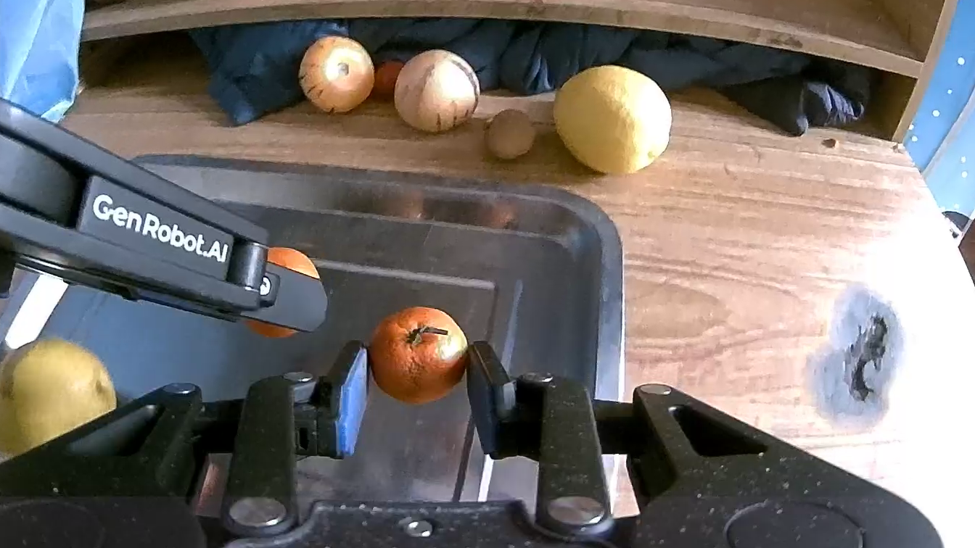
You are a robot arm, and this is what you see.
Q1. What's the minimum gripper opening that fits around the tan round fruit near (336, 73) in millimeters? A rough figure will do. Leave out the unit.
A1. 46

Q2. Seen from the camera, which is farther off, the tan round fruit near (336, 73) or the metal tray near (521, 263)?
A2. tan round fruit

